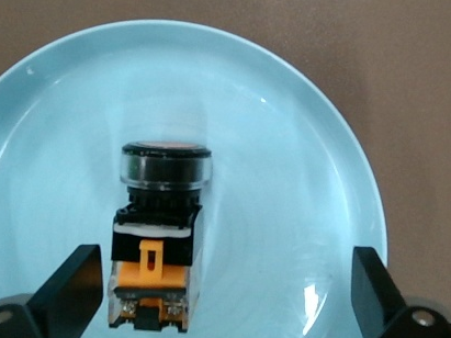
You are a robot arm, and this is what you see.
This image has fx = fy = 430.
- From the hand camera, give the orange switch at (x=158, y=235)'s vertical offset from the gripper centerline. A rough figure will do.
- 19 mm up
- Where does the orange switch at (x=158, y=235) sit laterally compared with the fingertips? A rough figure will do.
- 23 mm to the left
